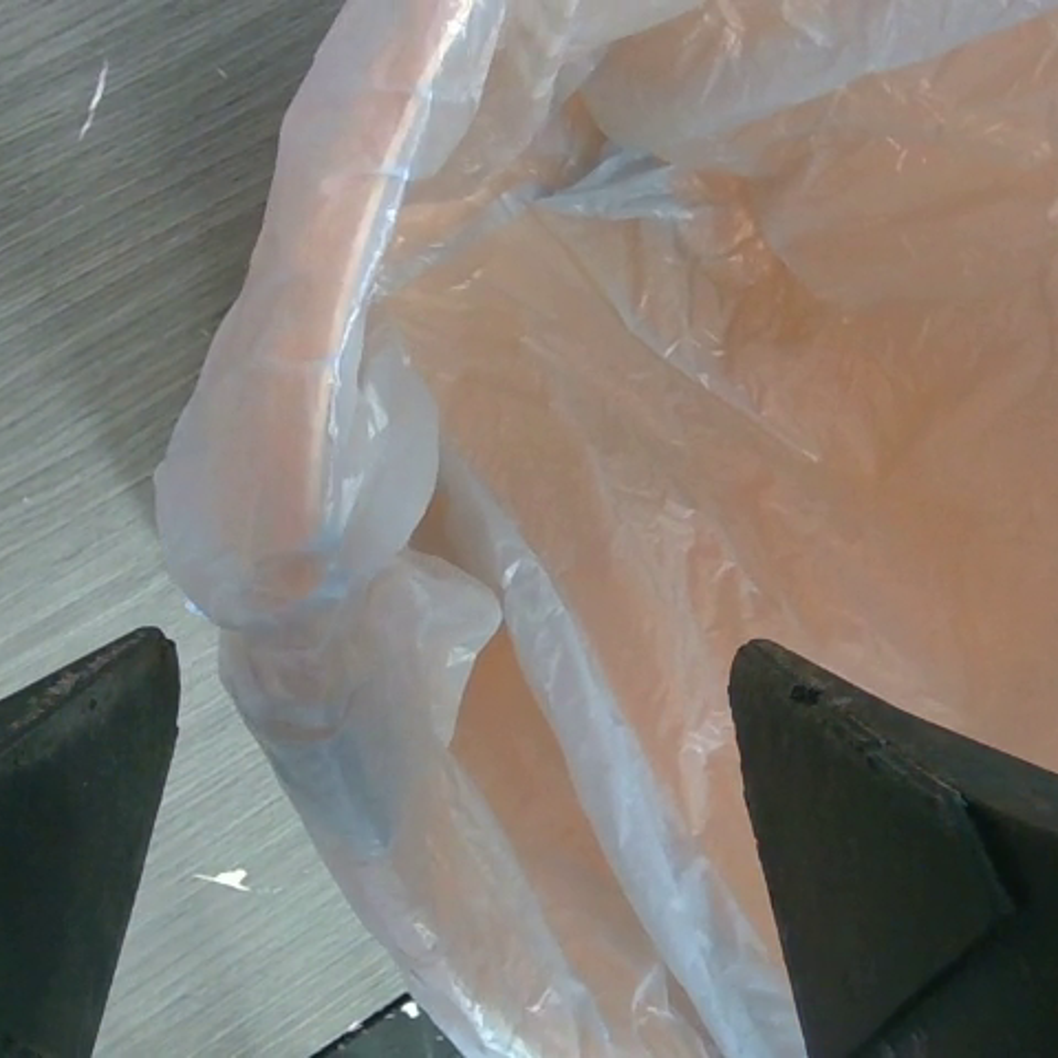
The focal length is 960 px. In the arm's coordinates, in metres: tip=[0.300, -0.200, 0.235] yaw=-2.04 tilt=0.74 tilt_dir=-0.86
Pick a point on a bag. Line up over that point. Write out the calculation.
Bag: pixel (757, 336)
Going straight down, the gripper lands at: (266, 470)
Offset right in the picture ≈ 0.160 m
Offset up in the picture ≈ 0.049 m
Picture right, in the arm's axes = (cos(yaw), sin(yaw)) = (cos(-2.04), sin(-2.04)) = (-0.452, -0.892)
Picture up, in the arm's axes = (-sin(yaw), cos(yaw)) = (0.892, -0.452)
Move = offset right × picture right + offset up × picture up = 0.160 × (-0.452, -0.892) + 0.049 × (0.892, -0.452) = (-0.029, -0.165) m
Target = tip + move = (0.300, -0.200) + (-0.029, -0.165) = (0.271, -0.365) m
Distance to move = √((-0.029)² + (-0.165)²) = 0.168 m
Lined up to begin with (within 0.02 m)? 0.168 ≥ 0.02, so no
